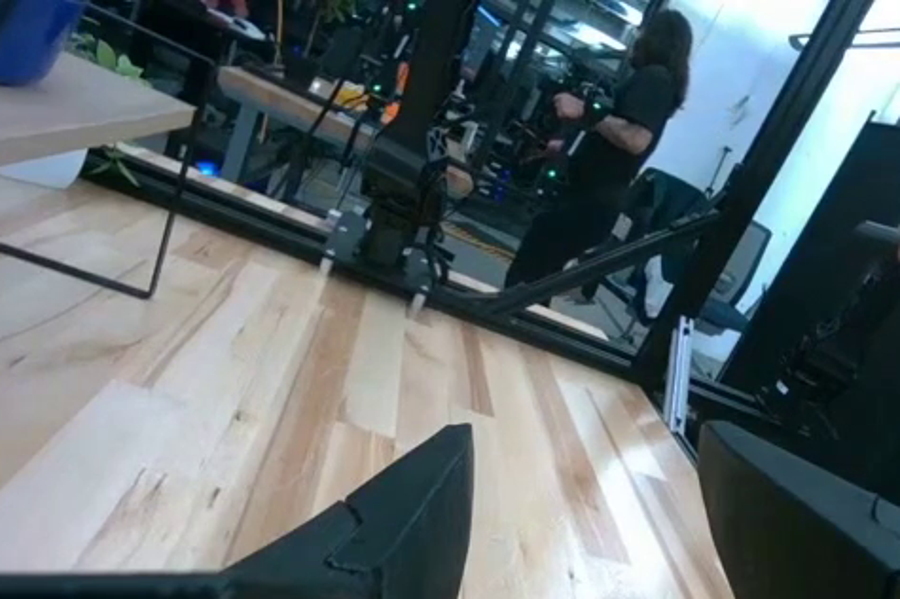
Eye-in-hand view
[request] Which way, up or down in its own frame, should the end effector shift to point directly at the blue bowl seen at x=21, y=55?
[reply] Up
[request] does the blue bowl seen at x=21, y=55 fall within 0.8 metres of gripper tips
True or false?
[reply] True
